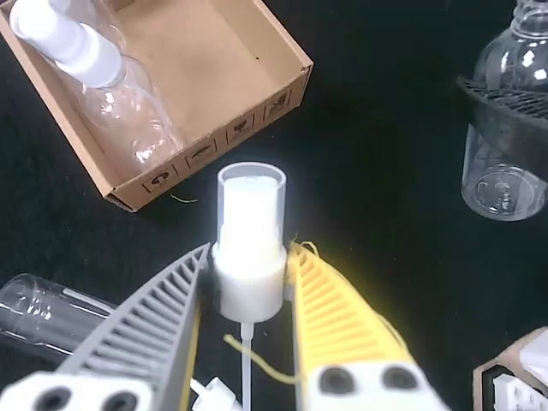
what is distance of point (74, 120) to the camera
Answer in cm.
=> ~28.2 cm
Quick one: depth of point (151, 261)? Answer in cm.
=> ~28.6 cm
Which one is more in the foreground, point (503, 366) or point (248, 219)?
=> Point (248, 219)
